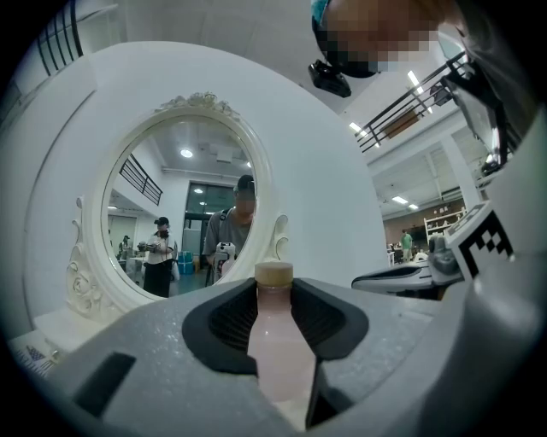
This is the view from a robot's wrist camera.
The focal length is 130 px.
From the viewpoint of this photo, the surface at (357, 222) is 56.2 cm away.
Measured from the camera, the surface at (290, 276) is 10.1 cm away.
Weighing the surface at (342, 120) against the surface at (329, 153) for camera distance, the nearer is the surface at (329, 153).
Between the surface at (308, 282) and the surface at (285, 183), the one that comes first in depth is the surface at (308, 282).
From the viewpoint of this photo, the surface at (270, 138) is 46.0 cm away.
